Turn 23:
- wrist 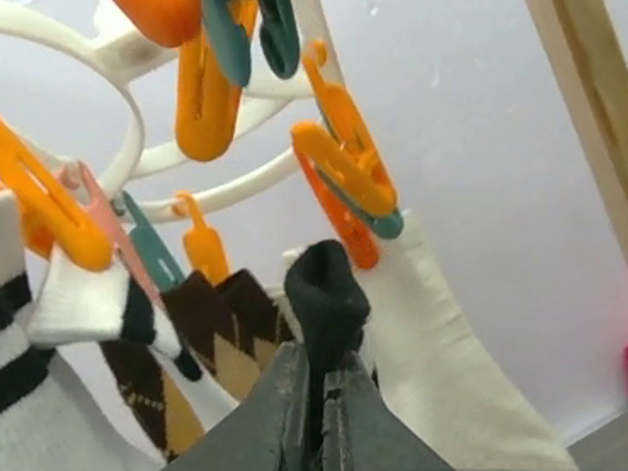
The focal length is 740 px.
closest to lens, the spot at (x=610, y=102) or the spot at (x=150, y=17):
spot at (x=150, y=17)
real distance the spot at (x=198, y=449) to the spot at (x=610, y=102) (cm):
22.7
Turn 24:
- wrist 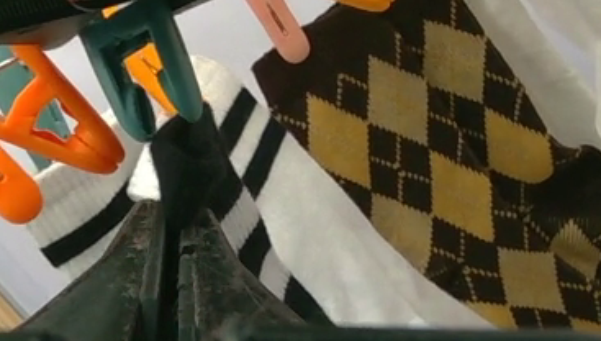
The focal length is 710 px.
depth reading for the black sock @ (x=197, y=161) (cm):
13.1
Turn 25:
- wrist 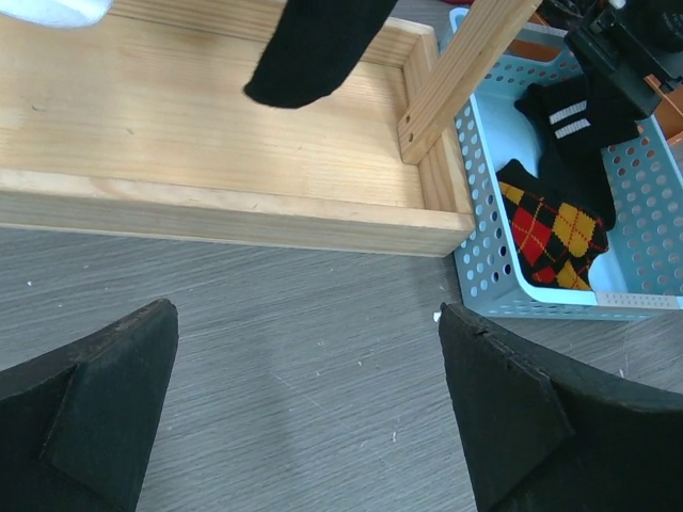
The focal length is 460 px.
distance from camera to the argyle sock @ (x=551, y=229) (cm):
40.4
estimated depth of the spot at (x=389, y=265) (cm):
39.6
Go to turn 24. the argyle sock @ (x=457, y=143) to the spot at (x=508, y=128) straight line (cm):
2.5
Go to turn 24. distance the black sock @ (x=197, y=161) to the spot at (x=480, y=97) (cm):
24.4
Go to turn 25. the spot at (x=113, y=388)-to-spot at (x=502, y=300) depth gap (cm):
25.3
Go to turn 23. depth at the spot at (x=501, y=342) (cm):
71.2
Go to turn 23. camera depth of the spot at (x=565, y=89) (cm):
29.5
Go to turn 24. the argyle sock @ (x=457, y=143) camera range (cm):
35.2
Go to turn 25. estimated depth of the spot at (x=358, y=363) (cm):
35.1
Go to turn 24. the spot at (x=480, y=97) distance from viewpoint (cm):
35.0
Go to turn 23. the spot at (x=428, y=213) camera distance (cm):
68.0
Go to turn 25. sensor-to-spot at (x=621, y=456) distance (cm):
6.3
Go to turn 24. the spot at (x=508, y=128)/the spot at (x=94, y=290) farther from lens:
spot at (x=508, y=128)
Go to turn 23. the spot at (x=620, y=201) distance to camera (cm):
29.1
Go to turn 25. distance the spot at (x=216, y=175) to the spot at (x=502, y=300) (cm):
24.5
